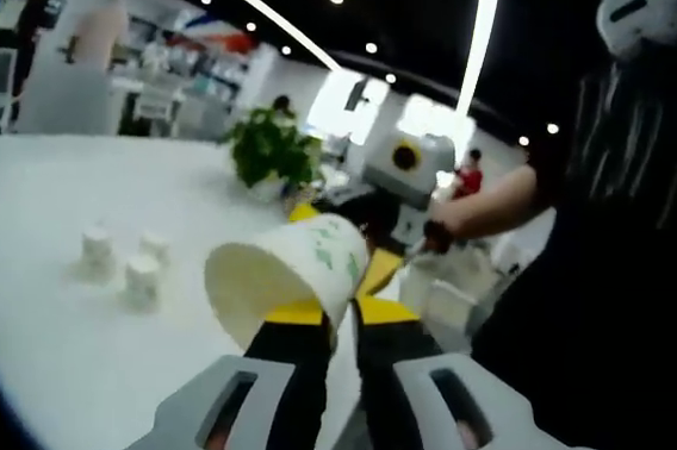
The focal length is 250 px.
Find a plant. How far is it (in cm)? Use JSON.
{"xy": [269, 147], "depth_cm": 73.8}
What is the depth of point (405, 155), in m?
0.235
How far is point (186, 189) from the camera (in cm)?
69.8
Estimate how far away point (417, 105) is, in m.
5.301
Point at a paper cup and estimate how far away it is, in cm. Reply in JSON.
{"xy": [302, 274], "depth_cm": 9.1}
